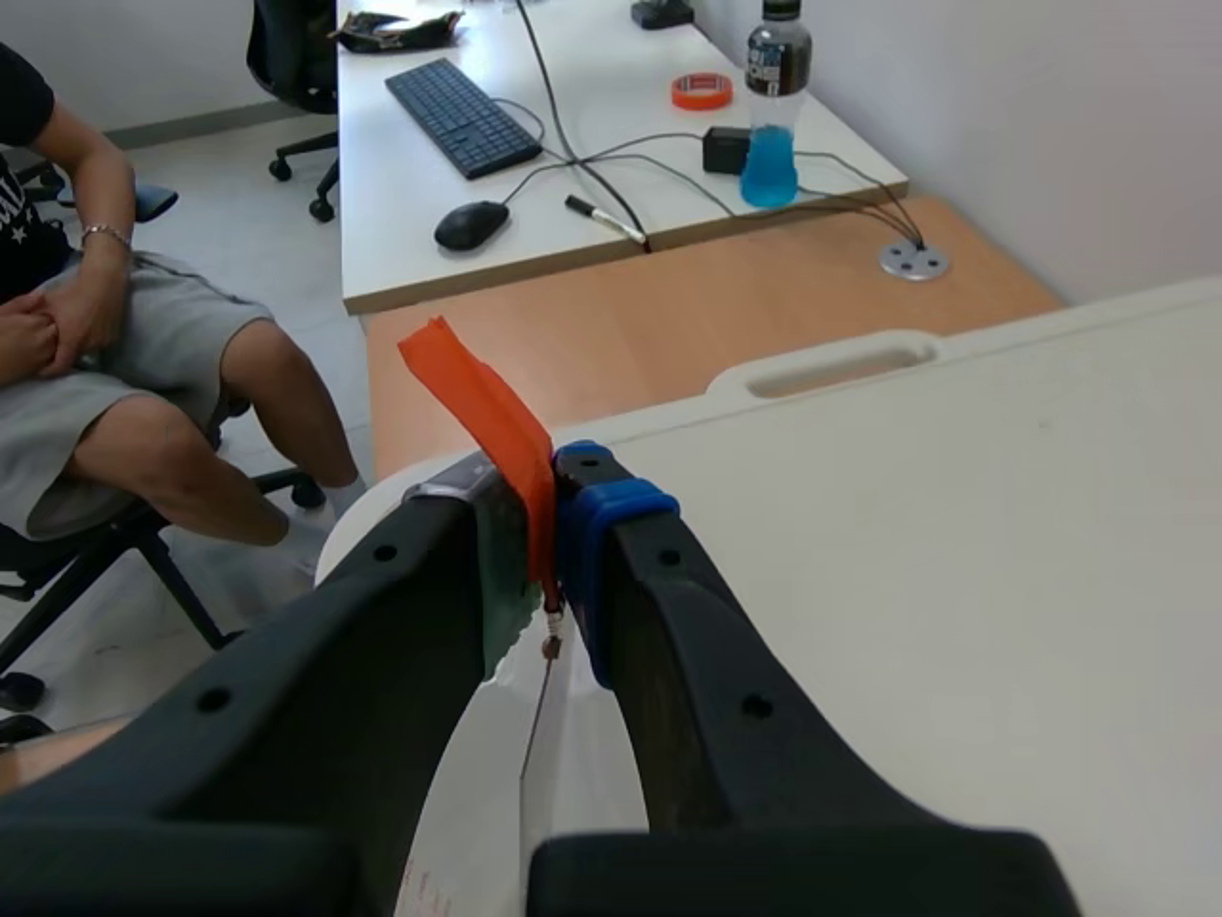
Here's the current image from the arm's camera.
To grasp the blue solution at (770, 176), the gripper must open about 57 mm.
The small bottle at (778, 46) sits 756 mm from the camera.
Given the mouse at (464, 228) and the keyboard at (455, 113), the farther one from the lens is the keyboard.
The real-world length of the blue solution at (770, 176) comes to approximately 89 mm.
